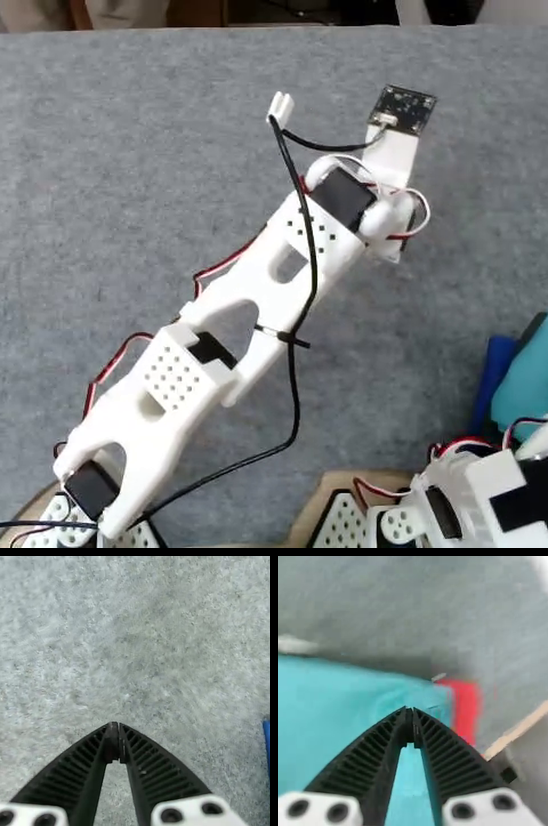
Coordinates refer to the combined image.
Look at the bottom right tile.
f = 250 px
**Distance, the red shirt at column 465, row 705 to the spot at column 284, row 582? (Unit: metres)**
0.194

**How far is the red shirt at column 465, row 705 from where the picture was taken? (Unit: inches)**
9.6

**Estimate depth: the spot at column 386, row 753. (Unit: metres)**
0.101

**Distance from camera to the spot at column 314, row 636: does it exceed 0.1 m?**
Yes

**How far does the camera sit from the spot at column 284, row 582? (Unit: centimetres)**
22.0

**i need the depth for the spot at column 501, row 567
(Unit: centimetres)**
27.9

